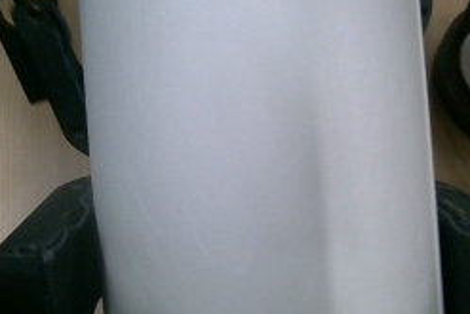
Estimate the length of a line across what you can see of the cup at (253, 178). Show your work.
Actual size ≈ 6.3 cm
Opposite edges: (93, 190), (433, 165)
Apparent size = √((433 - 93)² + (190 - 165)²) = 341 px
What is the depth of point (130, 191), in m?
0.071
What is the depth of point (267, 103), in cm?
6.4
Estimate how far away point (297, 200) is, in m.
0.064
